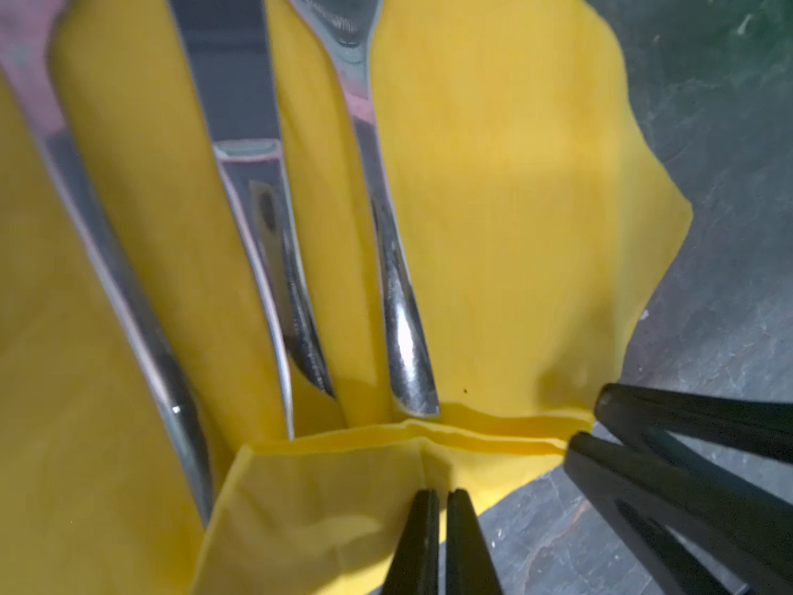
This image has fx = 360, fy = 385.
(1) If the knife located at column 223, row 27 should be pushed toward the slim shiny metal fork located at column 344, row 21, do the fingers go on its right or left side in the camera image?
Solution: Left
(2) Sweeping the knife located at column 223, row 27 closer to the slim shiny metal fork located at column 344, row 21: fingers go on which side of the knife located at column 223, row 27, left or right, in the camera view?
Solution: Left
